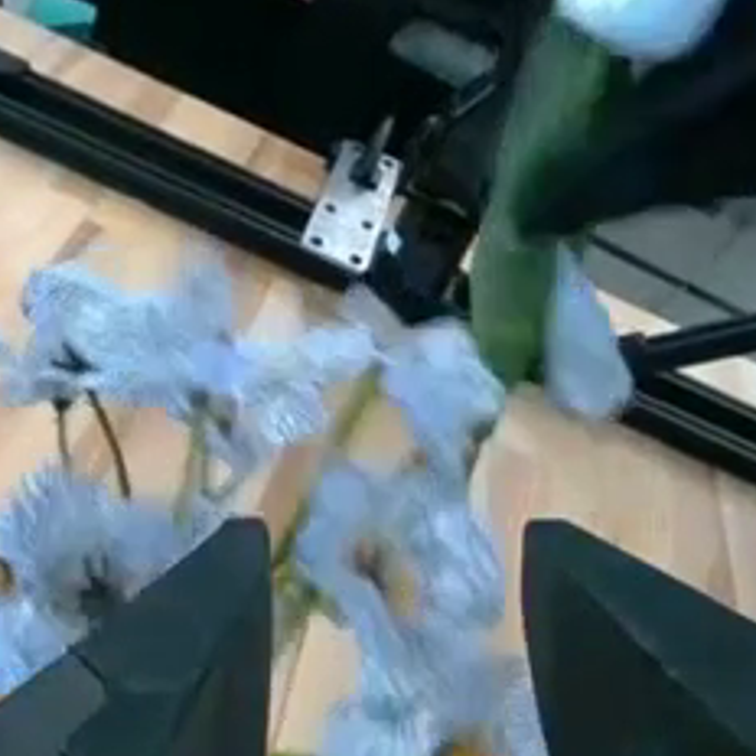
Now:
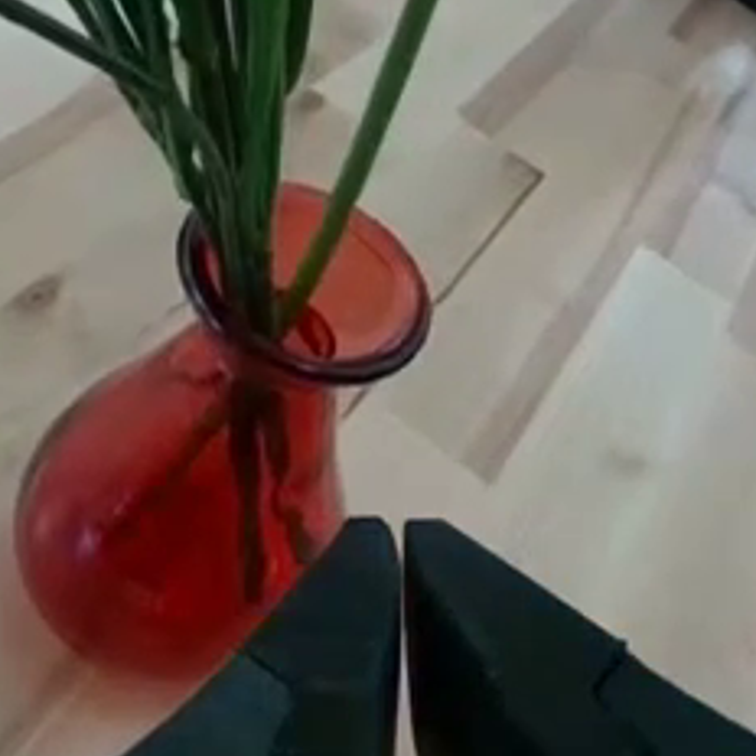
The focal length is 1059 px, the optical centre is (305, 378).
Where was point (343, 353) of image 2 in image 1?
out of view
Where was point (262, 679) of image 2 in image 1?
on the gripper
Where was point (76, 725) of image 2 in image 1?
out of view
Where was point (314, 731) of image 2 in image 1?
on the gripper
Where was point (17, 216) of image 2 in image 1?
out of view
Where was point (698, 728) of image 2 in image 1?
on the gripper
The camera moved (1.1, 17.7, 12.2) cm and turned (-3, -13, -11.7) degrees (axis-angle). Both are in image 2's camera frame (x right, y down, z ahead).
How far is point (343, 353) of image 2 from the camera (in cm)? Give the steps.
In image 1: out of view, so can't triangulate
Estimated depth ≈ 16.6 cm
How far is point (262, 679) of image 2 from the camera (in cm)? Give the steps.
In image 1: it moves with the camera, so can't triangulate
Estimated depth ≈ 7.0 cm
